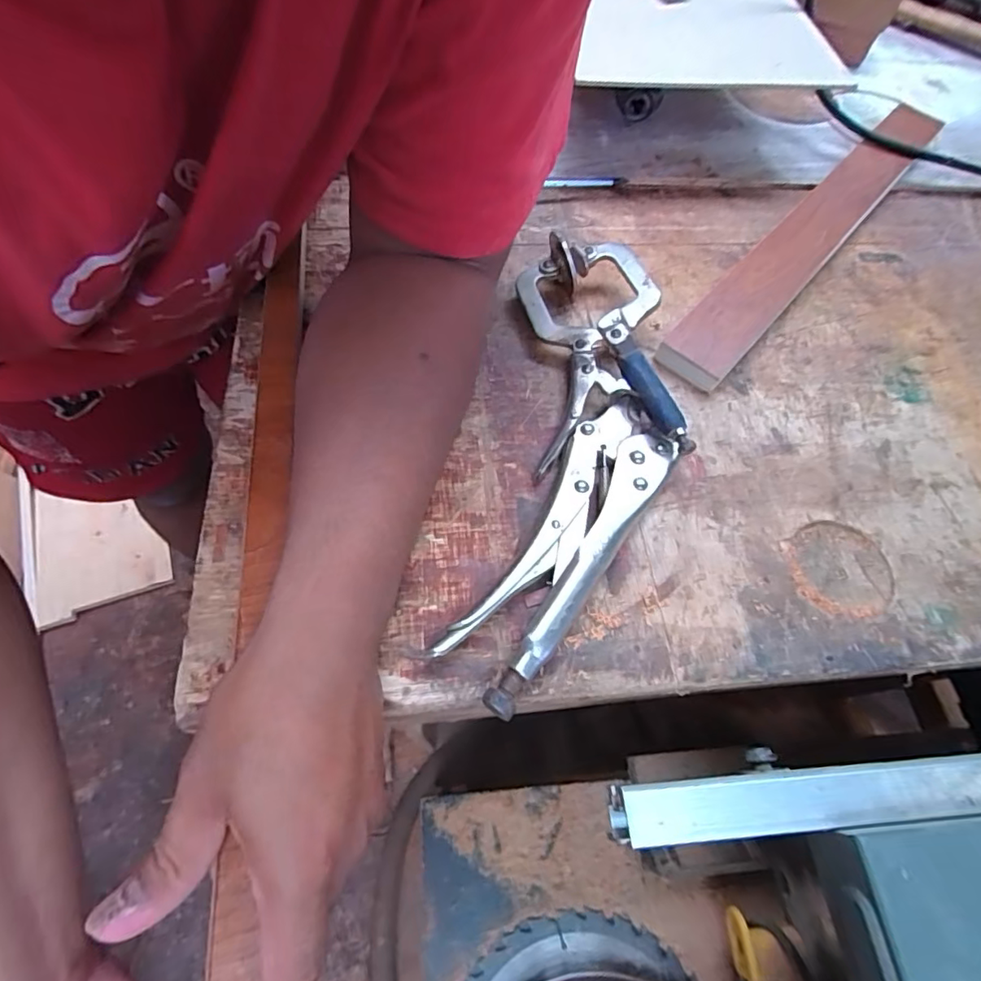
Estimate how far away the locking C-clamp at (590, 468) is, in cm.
32.0
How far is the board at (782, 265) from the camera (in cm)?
42.6
